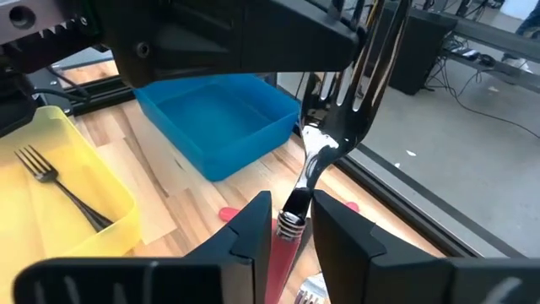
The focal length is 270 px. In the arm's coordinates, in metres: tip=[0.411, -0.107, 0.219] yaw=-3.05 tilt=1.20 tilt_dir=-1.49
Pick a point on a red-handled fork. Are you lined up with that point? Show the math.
Red-handled fork: at (314, 160)
Spot straight below the gripper: (294, 200)
Error right in the picture ≈ 0.008 m
Error up in the picture ≈ 0.011 m
Picture right, in the arm's axes = (cos(yaw), sin(yaw)) = (cos(-3.05), sin(-3.05)) = (-0.996, -0.091)
Picture up, in the arm's axes = (-sin(yaw), cos(yaw)) = (0.091, -0.996)
Move = error right * picture right + error up * picture up = 0.008 * (-0.996, -0.091) + 0.011 * (0.091, -0.996) = (-0.007, -0.012) m
Target = tip + move = (0.411, -0.107) + (-0.007, -0.012) = (0.404, -0.119) m
Length of the move = sqrt((-0.007)^2 + (-0.012)^2) = 0.014 m
Lined up (within 0.02 m)? 0.014 < 0.02, so yes
